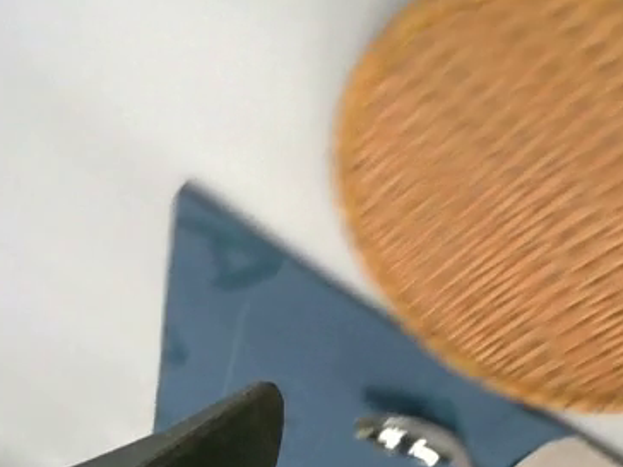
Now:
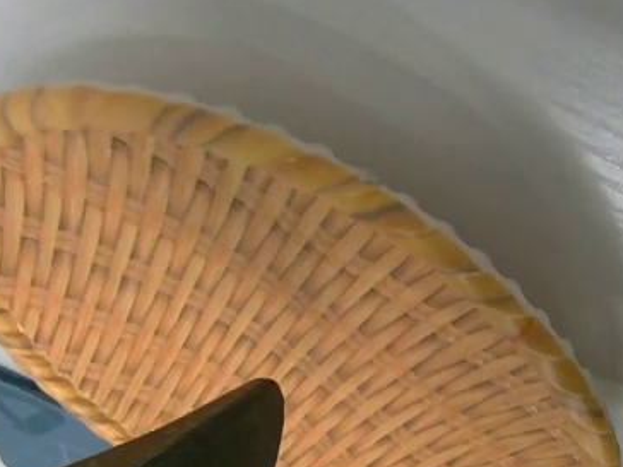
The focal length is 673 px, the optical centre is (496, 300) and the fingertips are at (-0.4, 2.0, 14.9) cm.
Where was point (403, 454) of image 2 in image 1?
[610, 292]
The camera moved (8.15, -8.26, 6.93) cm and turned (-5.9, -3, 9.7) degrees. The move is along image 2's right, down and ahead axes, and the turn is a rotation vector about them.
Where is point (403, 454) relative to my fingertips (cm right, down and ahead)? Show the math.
Same point in image 1: (610, 292)
Lens distortion: small
With the camera's turn undone = (610, 292) rotated by (5.9, 3, -9.7) degrees = (639, 200)
Parallax in y = 200 - 454 = -254 px
Pixels from centre = 200 - 300 = -100 px
Depth = (focal length * move down - pixels from centre * move ahead) / parallax = (673 * (-8.26) - (-100) * 6.93) / (-254) = (-5558.98 - (-693)) / (-254) = -4865.98 / (-254) = 19.2 cm
Right of the camera = (x - centre x) * depth / focal length = (403 - 496) * 19.2 / 673 = -2.7 cm
Down from the camera = (y - centre y) * depth / focal length = (454 - 300) * 19.2 / 673 = 4.4 cm
Offset = (right, down, depth) - fingertips = (-2.7, 4.4, 19.2) - (-0.4, 2.0, 14.9) = (-2.3, 2.4, 4.3) cm
Would the fingertips close on that exact spot? no
